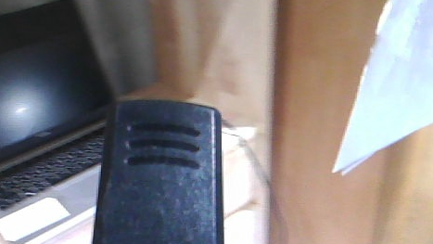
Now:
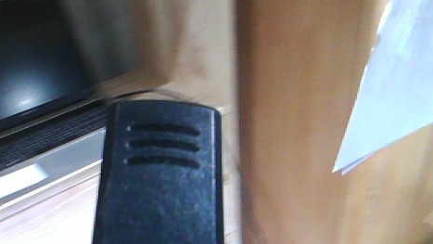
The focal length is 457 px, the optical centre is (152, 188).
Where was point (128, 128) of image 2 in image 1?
moved
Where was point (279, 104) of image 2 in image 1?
[314, 121]
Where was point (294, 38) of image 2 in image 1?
[335, 52]
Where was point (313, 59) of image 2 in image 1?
[358, 75]
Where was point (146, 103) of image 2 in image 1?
on the gripper
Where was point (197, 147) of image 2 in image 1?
moved
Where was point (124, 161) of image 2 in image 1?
moved
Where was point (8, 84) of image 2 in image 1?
[22, 103]
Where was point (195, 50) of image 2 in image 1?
[225, 65]
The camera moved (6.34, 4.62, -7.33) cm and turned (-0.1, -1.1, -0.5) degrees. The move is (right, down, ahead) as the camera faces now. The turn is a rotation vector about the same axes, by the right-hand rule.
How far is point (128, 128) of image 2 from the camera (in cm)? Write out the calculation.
In image 1: it moved, so can't triangulate
Estimated depth ≈ 11.9 cm
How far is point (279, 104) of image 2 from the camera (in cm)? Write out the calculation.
In image 1: (314, 121)
Lens distortion: small
Without the rotation = (314, 121) rotated by (0.1, 1.1, 0.5) degrees = (325, 121)
Disparity in x = 325 − 279 = 46 px
Pixels from centre = 325 − 152 = 173 px
Depth = (focal length × move right − pixels from centre × move ahead) / disparity = (457 × 6.34 − 173 × (-7.33)) / 46 = (2897.38 − (-1268.09)) / 46 = 4165.47 / 46 = 90.6 cm
